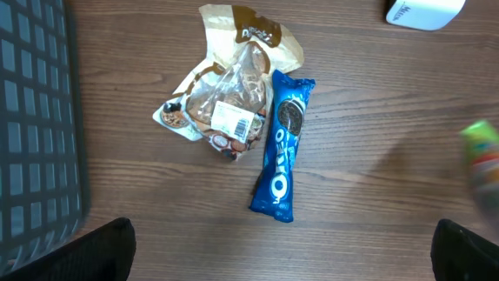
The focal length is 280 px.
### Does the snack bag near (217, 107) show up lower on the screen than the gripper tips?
No.

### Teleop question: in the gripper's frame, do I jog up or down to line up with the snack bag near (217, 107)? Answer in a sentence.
In the gripper's frame, the vertical direction toward the snack bag near (217, 107) is down.

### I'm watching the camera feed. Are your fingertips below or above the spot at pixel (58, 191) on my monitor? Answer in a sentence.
In the photo, the fingertips are below the spot at pixel (58, 191).

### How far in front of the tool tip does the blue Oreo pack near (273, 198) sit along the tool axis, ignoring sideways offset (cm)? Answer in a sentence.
Depth-wise, along the approach, the blue Oreo pack near (273, 198) lies in front of the fingers by 21.7 centimetres.

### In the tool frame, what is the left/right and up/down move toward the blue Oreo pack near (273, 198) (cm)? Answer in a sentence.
The sideways and vertical offset from the gripper's axis to the blue Oreo pack near (273, 198) is 0.8 centimetres to the left and 16.0 centimetres down.

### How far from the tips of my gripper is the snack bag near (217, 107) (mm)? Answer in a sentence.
The gap between the jaw tips and the snack bag near (217, 107) is about 272 millimetres.

